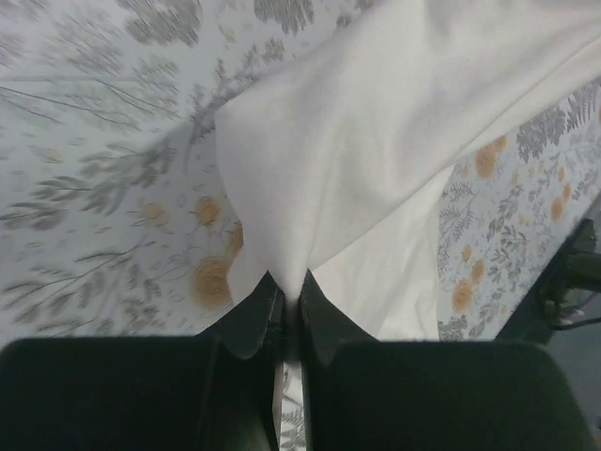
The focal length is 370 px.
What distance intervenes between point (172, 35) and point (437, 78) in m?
0.173

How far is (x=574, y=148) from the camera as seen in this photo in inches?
23.00

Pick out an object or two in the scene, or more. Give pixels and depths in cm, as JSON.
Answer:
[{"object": "fabric", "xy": [376, 123], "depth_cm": 19.4}]

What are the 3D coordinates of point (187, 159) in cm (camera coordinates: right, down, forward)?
(-7.4, -4.9, 25.7)

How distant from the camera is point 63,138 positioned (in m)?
0.216

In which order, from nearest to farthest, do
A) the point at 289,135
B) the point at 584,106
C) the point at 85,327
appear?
the point at 289,135 → the point at 85,327 → the point at 584,106

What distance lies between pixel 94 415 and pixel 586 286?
739 mm

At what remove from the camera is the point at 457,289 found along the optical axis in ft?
1.481

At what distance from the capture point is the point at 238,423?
0.061 meters

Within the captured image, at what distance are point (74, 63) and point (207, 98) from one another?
0.268 ft

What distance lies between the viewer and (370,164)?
0.198 meters

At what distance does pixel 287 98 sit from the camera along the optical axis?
17.8cm

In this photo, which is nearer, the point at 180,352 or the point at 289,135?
the point at 180,352

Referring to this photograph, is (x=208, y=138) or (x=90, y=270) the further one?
(x=208, y=138)

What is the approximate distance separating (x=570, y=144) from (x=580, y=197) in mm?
105

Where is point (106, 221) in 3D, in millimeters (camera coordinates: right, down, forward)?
(-119, -5, 234)

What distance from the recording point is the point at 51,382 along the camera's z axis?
31mm

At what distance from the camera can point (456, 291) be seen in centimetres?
45.1
